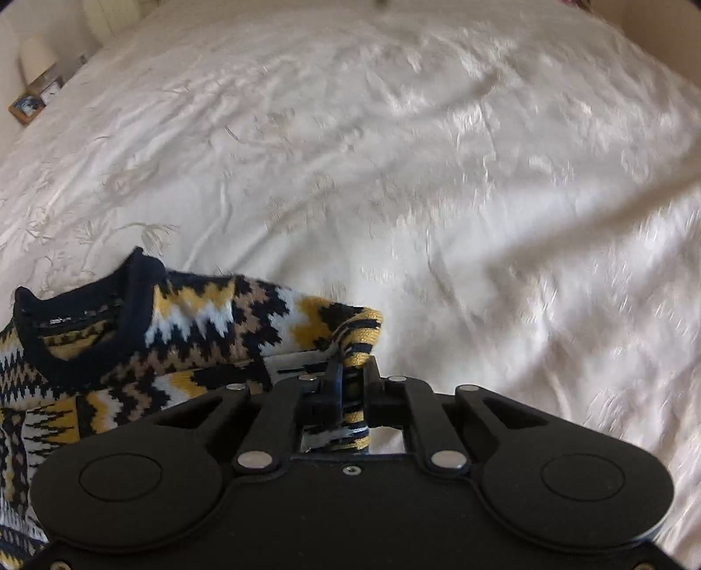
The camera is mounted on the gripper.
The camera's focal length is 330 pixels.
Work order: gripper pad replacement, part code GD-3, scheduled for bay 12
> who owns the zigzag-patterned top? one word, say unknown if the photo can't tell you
Unknown
> Please determine how far apart the spot at <196, 280> and the white bedspread seen at <438, 175> are.
7.0 inches
> Between the spot at <136, 398> and the spot at <269, 57>, how far is it?
17.8 inches
> For my depth test, please say which of the white bedspread seen at <438, 175> and the spot at <269, 57> is the farther object.
the spot at <269, 57>
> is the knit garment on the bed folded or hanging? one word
Folded
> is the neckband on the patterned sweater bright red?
No, it's dark navy or black
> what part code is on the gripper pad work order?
Part code GD-3
